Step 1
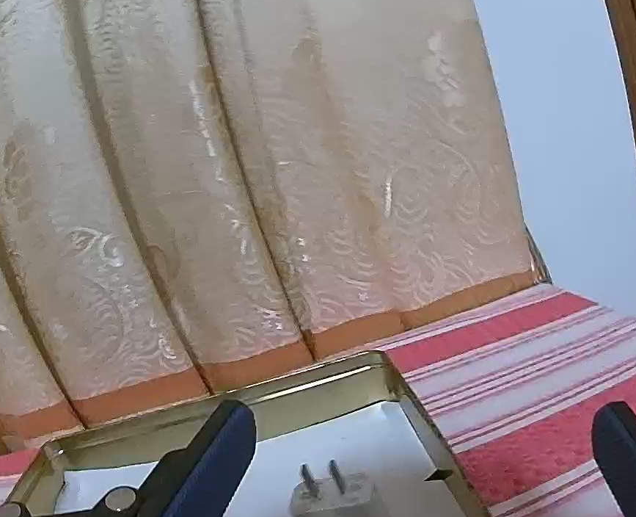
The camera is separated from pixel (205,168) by 38.1 centimeters.
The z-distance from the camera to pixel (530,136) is 49.8 centimeters.
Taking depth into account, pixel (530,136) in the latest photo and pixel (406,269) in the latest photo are 24.5 centimeters apart.
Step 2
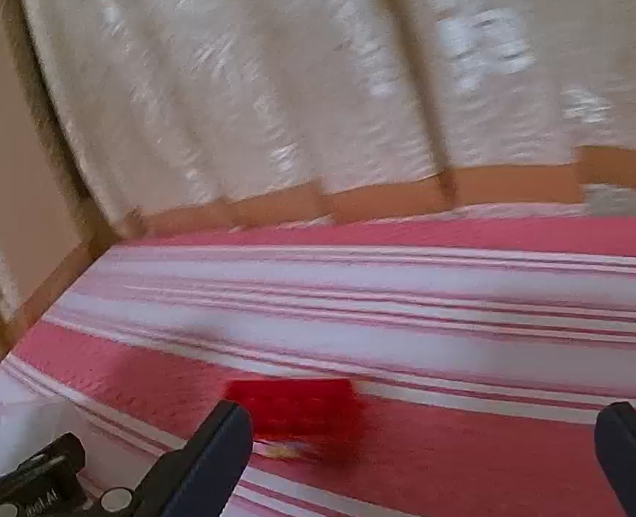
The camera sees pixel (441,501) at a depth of 14.5 centimeters.
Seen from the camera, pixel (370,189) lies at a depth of 32.3 centimeters.
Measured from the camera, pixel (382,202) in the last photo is 32.6 centimeters away.
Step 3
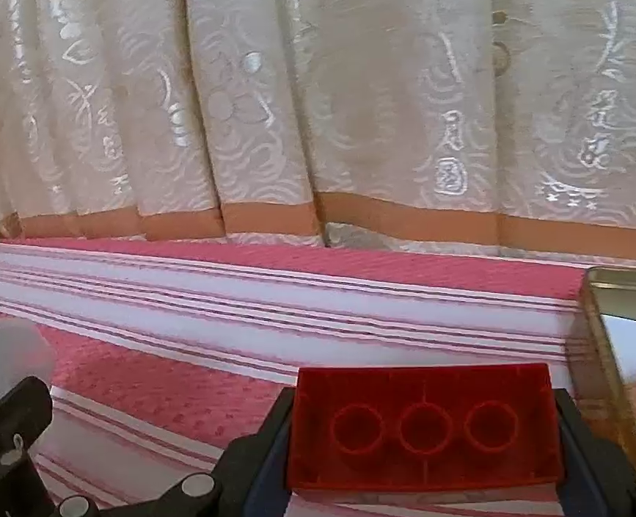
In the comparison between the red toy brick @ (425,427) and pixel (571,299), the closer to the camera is the red toy brick @ (425,427).
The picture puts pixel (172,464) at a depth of 20.1 centimeters.
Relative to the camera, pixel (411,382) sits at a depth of 10.2 centimeters.
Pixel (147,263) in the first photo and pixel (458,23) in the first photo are 36.6 centimeters apart.
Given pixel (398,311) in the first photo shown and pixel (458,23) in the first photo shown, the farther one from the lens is pixel (398,311) in the first photo shown.
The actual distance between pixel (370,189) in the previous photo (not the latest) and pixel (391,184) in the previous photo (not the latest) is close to 1.7 centimeters.
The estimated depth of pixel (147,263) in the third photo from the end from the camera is 40.6 centimeters.
